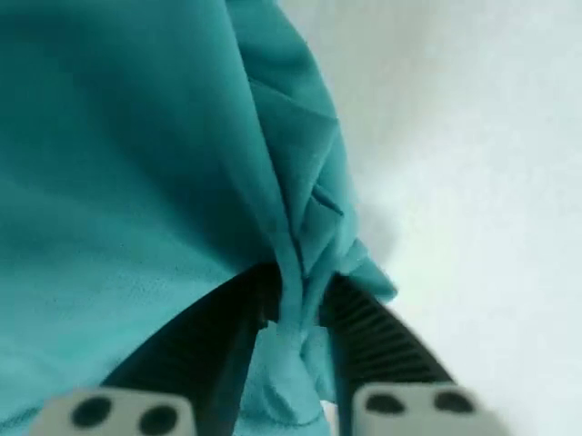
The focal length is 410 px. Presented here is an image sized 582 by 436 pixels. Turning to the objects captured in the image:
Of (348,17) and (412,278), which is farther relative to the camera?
(412,278)

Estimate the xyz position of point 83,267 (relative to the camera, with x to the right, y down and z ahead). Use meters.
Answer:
(-0.074, 0.017, 0.141)

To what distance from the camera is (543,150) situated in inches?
5.76

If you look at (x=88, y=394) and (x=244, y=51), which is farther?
(x=244, y=51)

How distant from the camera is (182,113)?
12.5cm

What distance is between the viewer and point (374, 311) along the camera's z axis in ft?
0.36

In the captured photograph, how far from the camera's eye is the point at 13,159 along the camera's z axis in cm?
12.5

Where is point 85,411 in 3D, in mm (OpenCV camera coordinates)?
(-37, 33, 71)

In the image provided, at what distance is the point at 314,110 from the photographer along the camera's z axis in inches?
5.00

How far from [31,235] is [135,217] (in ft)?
0.11

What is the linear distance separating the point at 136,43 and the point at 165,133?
0.03 meters

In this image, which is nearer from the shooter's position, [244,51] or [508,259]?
[244,51]

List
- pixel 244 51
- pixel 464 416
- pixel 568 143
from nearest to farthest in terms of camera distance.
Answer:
pixel 464 416
pixel 244 51
pixel 568 143

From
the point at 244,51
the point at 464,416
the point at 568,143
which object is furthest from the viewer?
the point at 568,143

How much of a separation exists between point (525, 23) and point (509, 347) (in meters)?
0.13

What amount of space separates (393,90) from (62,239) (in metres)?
0.12

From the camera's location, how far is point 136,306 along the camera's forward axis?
149mm

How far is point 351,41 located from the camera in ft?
0.42

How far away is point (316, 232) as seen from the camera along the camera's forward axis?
135mm

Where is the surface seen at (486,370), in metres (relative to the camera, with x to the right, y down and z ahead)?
(0.082, 0.067, 0.182)

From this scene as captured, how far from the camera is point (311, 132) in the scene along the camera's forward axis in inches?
4.98

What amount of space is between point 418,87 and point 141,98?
8.7cm

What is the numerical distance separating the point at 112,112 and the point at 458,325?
152 millimetres
